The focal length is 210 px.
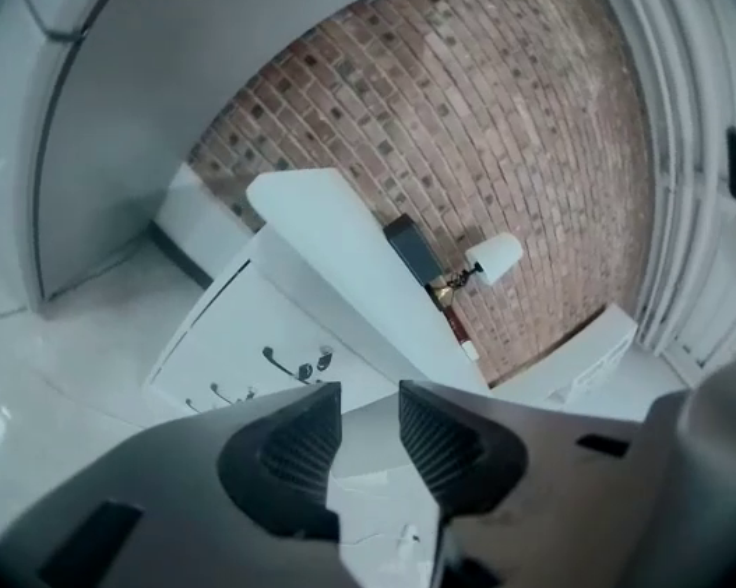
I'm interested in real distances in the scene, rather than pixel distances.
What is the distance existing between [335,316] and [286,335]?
7.3cm

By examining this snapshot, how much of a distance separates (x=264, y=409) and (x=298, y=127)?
2.385 ft

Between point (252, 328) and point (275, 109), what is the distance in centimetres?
65.6

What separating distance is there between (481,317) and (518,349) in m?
0.539

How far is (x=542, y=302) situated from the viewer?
3.294 ft

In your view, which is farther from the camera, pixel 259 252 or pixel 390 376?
pixel 390 376

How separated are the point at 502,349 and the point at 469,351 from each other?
0.642 m

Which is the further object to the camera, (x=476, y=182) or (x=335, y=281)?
(x=476, y=182)

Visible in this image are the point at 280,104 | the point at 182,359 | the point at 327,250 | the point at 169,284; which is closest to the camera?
the point at 327,250

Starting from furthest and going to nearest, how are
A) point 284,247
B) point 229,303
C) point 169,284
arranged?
point 169,284
point 229,303
point 284,247

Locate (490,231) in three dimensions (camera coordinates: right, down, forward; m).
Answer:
(0.495, -0.247, 0.752)

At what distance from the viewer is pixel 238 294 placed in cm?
22.1

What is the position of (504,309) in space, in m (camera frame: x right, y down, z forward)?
(0.719, 0.090, 0.999)

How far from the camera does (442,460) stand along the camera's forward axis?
7.5 cm

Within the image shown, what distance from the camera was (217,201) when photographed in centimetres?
60.1

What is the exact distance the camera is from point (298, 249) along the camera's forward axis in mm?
136

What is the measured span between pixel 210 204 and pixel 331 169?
456 mm

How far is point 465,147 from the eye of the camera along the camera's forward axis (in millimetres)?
574

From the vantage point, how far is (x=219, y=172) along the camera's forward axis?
1.824 ft

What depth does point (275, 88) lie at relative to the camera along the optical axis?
433mm

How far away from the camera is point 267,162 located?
56.3cm

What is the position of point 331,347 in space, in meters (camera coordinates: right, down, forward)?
(-0.048, 0.071, 0.275)

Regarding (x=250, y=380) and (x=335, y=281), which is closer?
(x=335, y=281)
